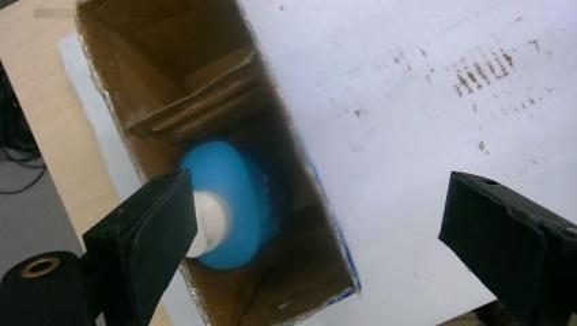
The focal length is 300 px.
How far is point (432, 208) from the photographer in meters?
0.335

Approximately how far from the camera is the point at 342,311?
1.110 ft

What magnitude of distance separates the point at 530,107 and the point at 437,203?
0.149 meters

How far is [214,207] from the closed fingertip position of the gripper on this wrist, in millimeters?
65

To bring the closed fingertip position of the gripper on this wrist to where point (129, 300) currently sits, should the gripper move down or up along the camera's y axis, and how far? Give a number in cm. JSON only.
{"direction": "down", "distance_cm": 2.2}

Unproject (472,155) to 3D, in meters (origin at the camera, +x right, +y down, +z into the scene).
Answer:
(0.209, -0.009, 0.334)

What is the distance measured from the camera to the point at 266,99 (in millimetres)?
268

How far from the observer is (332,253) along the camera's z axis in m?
0.272

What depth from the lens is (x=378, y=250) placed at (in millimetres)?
338

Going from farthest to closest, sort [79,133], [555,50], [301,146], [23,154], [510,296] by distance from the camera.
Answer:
[23,154], [79,133], [555,50], [301,146], [510,296]

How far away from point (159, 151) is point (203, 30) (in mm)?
138

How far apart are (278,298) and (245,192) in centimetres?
9.9

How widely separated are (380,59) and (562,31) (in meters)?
0.203

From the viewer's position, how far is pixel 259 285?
0.275 m

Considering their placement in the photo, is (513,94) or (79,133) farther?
(79,133)

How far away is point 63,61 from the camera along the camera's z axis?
381 mm

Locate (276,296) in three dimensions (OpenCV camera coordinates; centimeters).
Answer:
(-0.9, 10.4, 23.0)

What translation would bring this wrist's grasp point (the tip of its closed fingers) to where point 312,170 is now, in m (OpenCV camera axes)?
(0.004, -0.003, 0.065)

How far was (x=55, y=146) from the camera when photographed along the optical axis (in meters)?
0.392

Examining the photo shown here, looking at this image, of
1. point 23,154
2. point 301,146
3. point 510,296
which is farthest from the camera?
point 23,154

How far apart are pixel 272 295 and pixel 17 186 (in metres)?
1.321

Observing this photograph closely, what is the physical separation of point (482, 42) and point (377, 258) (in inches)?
10.86

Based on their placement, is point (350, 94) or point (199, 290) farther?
point (350, 94)

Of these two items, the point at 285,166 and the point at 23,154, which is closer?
the point at 285,166

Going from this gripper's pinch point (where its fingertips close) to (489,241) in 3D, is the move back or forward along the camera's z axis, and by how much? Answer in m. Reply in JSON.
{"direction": "back", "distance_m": 0.037}

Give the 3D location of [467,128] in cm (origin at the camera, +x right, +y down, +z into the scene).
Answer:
(20.3, -4.0, 33.5)

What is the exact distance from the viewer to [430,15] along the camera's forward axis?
34.1 centimetres
